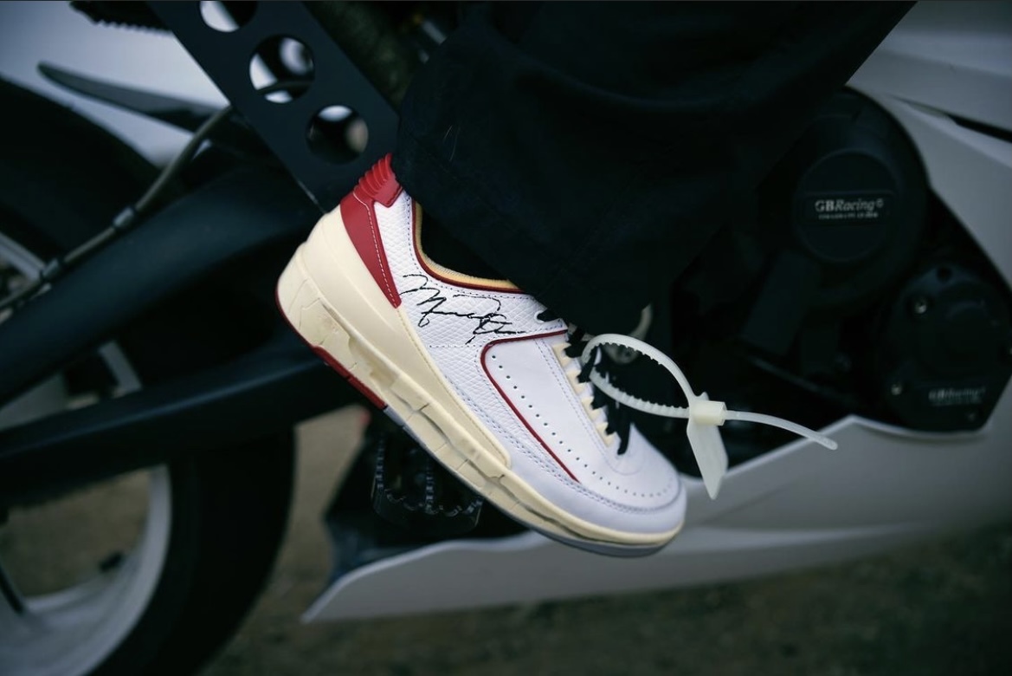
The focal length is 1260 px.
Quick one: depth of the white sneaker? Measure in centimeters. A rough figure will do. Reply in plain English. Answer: The photo places the white sneaker at a depth of 77 cm.
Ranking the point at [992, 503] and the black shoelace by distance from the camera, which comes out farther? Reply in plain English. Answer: Between the black shoelace and the point at [992, 503], the one that lies farther from the camera is the point at [992, 503].
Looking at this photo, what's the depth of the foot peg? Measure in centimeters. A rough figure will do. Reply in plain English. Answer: The foot peg lies at roughly 87 cm from the camera.
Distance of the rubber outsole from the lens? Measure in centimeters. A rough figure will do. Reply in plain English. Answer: The depth of the rubber outsole is 77 cm.
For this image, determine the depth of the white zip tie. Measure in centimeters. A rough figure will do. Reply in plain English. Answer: The white zip tie appears at a camera distance of 77 cm.
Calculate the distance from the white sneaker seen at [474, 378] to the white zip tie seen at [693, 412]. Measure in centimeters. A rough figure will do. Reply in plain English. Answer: Measured in 3D, the distance from the white sneaker seen at [474, 378] to the white zip tie seen at [693, 412] is 14 cm.
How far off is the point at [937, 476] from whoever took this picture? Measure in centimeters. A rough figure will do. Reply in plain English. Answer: From the look of it, the point at [937, 476] is 93 cm from the camera.
